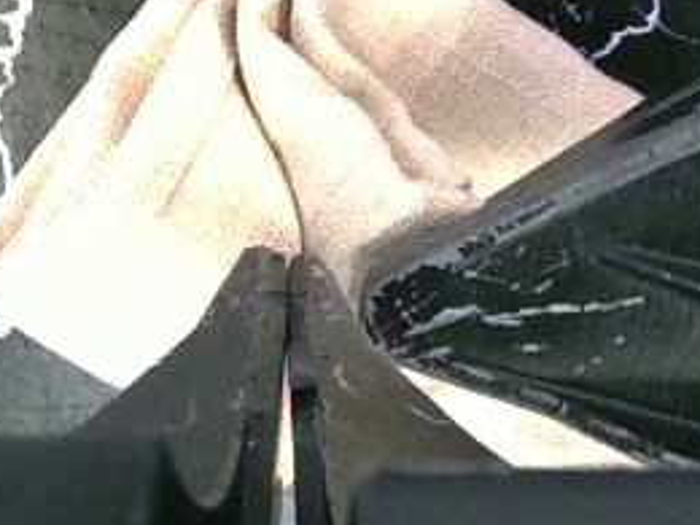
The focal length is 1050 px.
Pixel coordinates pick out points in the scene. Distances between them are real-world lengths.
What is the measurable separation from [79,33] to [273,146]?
38mm

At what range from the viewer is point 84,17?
0.169 metres

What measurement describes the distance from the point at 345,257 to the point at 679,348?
0.055 metres

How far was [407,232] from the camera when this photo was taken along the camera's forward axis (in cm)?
16.6

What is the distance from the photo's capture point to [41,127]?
0.574ft

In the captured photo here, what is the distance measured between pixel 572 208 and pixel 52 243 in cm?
8.5

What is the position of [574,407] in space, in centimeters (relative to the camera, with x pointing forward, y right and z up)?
(13.7, 2.8, -1.8)

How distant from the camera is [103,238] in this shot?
0.543 feet

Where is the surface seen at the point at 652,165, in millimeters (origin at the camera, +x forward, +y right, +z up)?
(120, 34, 11)

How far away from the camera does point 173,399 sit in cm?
9.4

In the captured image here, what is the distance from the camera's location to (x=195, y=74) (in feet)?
0.538

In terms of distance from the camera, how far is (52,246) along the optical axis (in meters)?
0.168

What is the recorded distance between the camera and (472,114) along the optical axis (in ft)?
0.570

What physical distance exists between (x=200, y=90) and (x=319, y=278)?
0.142 ft

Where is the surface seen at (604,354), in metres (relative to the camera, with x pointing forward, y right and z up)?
(0.134, 0.032, -0.011)

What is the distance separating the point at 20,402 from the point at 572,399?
10.6 centimetres

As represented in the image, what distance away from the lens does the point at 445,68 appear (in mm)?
172

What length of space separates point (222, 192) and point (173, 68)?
21 mm
